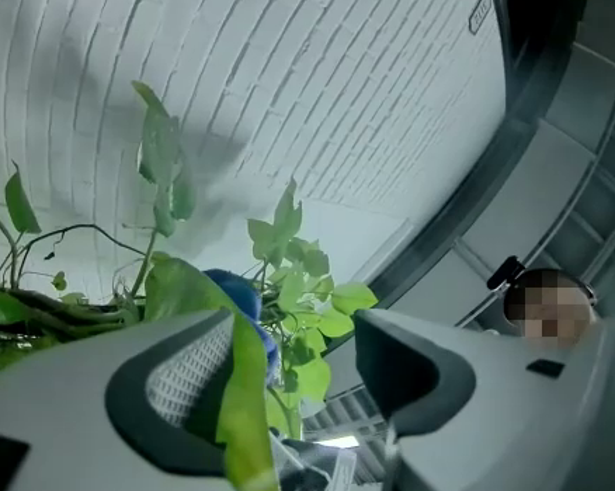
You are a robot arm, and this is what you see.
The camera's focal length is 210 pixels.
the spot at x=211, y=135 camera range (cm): 49.3
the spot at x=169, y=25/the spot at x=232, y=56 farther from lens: spot at x=232, y=56
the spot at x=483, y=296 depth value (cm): 158.4
